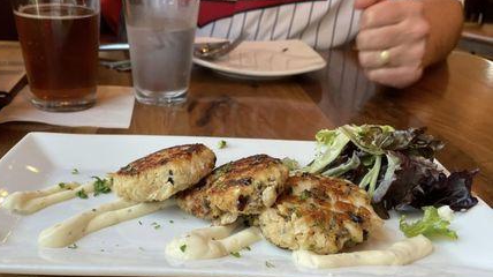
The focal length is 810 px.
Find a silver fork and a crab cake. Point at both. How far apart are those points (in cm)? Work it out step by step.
Silver fork: at (218, 47), depth ≈ 92.1 cm
Crab cake: at (319, 215), depth ≈ 53.7 cm
Gap across the image ≈ 17.8 cm
Depth gap = 92.1 - 53.7 = 38.4 cm
Straight-line distance = √(gap across the image² + depth gap²) = √(17.8² + 38.4²) = 42.3 cm
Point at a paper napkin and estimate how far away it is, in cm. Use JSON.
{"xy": [91, 117], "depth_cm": 75.4}
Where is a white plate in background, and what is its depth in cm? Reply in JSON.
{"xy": [265, 60], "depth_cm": 90.3}
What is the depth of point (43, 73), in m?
0.75
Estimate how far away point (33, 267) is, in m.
0.50
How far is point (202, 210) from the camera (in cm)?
56.8
